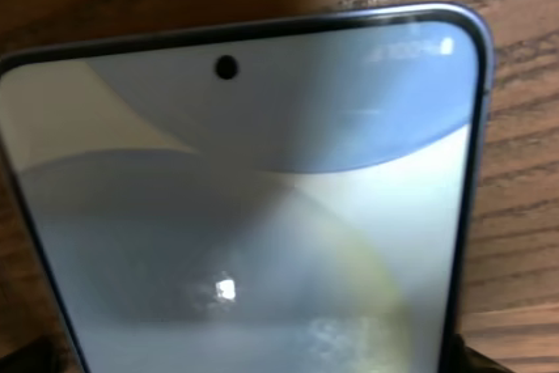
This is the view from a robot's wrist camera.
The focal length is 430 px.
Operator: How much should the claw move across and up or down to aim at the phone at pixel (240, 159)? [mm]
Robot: 1mm to the left, 50mm up
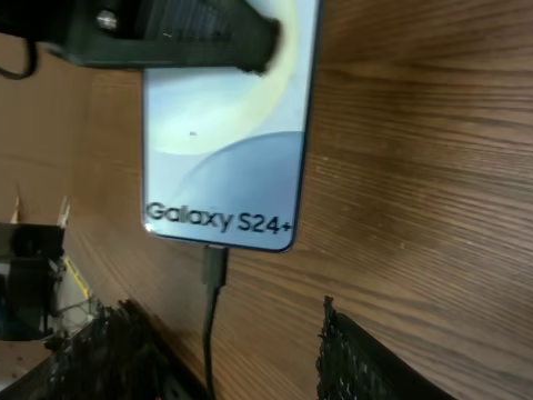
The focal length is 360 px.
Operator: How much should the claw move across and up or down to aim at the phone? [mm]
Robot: 3mm to the left, 35mm up
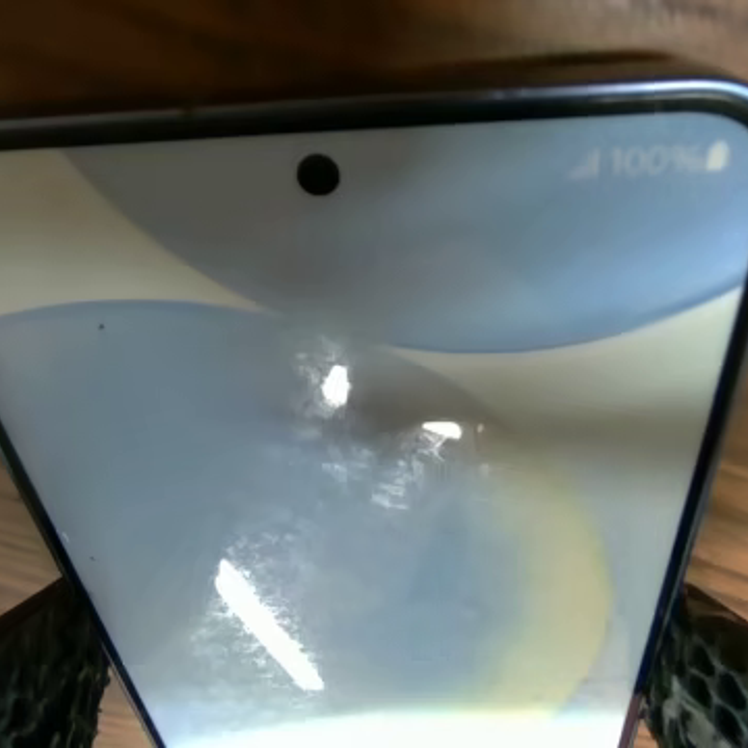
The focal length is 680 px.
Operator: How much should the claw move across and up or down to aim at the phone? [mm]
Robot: 3mm to the left, 49mm up
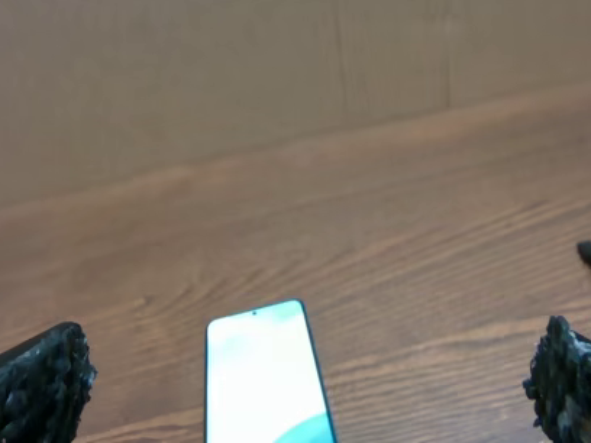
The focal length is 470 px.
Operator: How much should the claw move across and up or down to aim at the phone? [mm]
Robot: 33mm to the left, 175mm down
